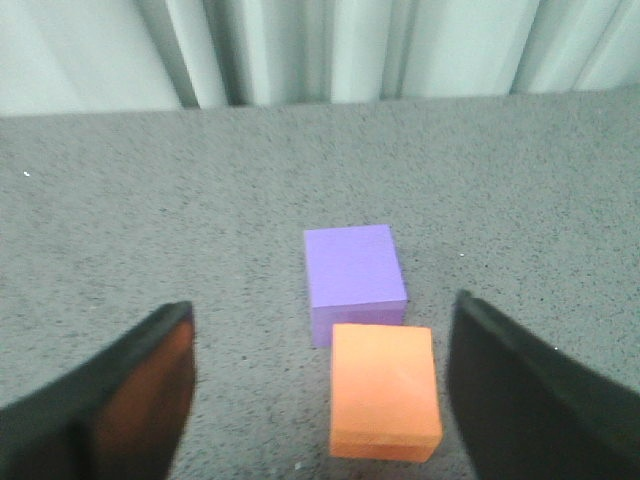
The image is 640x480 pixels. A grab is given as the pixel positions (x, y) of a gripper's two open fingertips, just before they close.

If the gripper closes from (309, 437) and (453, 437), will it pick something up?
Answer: Yes

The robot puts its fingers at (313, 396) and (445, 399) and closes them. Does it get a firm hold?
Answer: Yes

